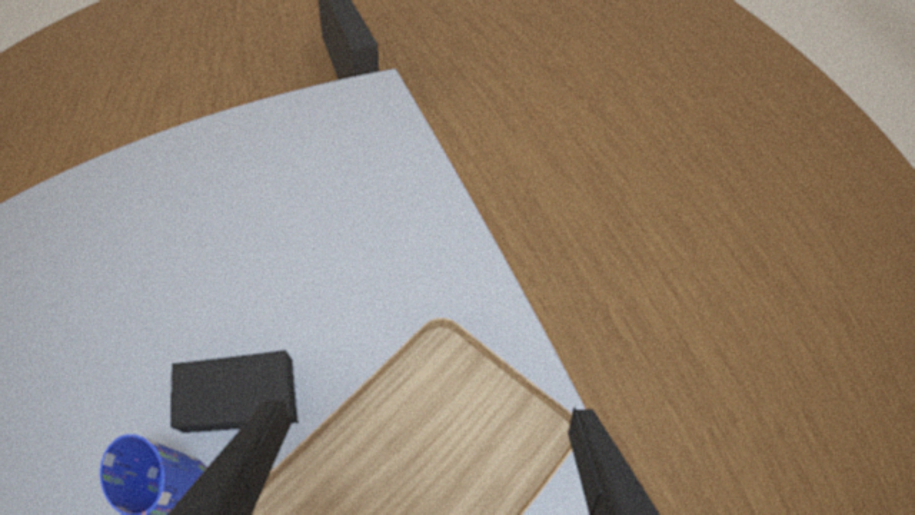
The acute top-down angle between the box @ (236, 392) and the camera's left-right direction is 13°.
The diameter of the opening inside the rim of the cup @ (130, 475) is 69 mm.
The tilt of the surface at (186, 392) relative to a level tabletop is 0°.
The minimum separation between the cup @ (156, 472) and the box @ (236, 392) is 24 mm.
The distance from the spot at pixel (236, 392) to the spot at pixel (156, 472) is 137 mm.
